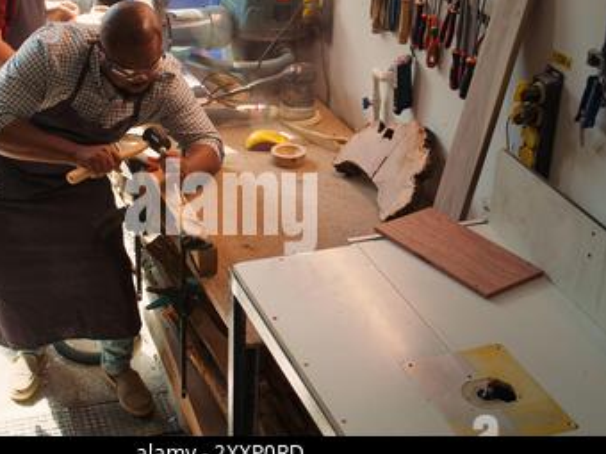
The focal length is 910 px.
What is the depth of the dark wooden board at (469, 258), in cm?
189.0
